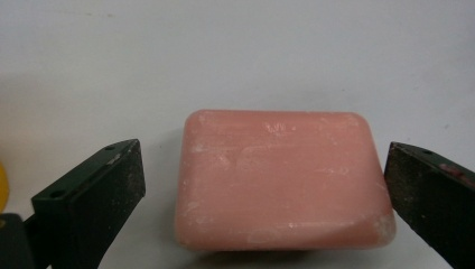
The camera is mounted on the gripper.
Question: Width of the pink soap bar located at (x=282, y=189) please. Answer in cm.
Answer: Approx. 4.9 centimeters

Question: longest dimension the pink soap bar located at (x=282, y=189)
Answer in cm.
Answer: Approx. 7.2 centimeters

